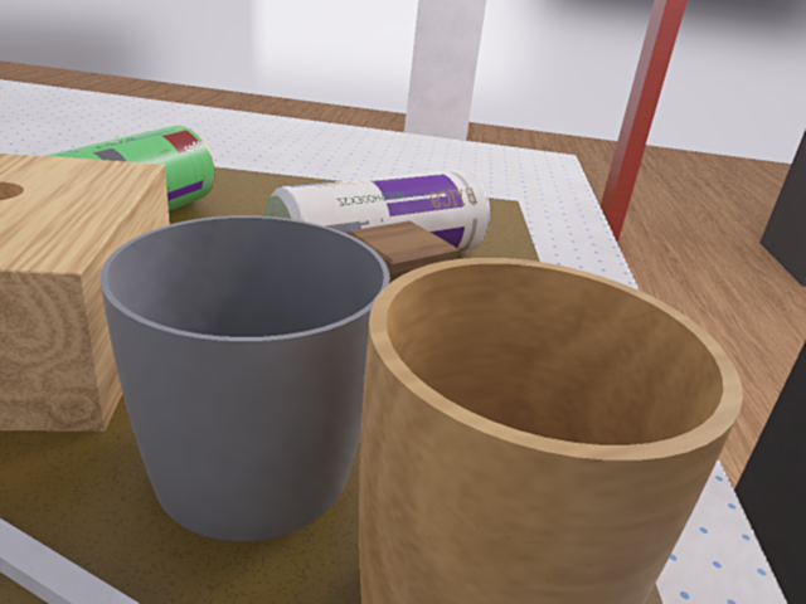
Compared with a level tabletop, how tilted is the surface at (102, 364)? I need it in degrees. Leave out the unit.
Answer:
90
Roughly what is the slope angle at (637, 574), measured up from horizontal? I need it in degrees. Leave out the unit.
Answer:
88
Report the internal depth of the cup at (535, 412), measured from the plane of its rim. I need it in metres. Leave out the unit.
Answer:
0.10
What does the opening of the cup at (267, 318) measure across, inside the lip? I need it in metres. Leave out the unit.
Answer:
0.08
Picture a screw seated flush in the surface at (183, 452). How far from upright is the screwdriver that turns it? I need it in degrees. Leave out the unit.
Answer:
84
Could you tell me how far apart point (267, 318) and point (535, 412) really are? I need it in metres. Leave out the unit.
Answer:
0.11
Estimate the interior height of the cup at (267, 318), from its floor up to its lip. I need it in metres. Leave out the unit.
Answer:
0.08
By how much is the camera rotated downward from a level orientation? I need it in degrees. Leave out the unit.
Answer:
28
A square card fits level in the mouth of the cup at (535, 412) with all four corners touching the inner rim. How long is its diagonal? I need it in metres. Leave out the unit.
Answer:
0.07
